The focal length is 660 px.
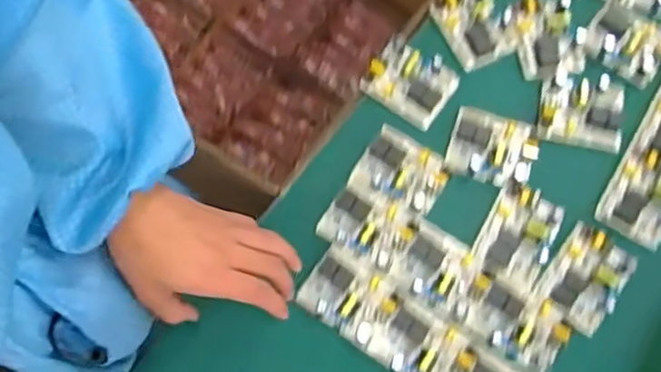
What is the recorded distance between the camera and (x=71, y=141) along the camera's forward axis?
0.42 m

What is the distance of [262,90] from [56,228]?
50.3cm

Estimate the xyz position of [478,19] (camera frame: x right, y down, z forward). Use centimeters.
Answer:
(15.4, -17.3, 69.0)

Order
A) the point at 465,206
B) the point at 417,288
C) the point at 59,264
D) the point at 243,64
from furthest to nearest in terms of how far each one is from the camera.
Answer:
the point at 243,64 > the point at 465,206 > the point at 417,288 > the point at 59,264

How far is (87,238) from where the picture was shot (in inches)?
17.01

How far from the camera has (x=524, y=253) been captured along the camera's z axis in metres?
0.62

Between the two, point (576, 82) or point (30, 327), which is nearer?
point (30, 327)

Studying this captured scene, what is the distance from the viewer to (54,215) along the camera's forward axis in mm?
428

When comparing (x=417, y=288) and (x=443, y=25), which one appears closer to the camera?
(x=417, y=288)

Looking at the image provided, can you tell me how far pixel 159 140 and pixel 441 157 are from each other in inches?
11.89

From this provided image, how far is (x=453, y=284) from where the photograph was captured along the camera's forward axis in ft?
1.99

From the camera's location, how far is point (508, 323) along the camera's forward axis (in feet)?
1.96

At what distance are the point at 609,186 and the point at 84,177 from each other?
1.580 feet

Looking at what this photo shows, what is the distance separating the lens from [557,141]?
0.65 m

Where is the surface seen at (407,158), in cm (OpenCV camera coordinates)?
(7.4, -2.7, 64.4)

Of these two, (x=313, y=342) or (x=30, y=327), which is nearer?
(x=30, y=327)

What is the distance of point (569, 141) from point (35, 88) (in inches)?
19.16

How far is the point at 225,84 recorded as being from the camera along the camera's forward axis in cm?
93.9

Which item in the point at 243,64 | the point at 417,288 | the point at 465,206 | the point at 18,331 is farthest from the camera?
the point at 243,64

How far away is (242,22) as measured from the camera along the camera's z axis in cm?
94.6

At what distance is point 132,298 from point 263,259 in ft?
0.34

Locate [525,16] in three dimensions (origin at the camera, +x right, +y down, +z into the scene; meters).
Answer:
(0.203, -0.176, 0.690)

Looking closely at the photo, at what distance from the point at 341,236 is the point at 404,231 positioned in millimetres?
58
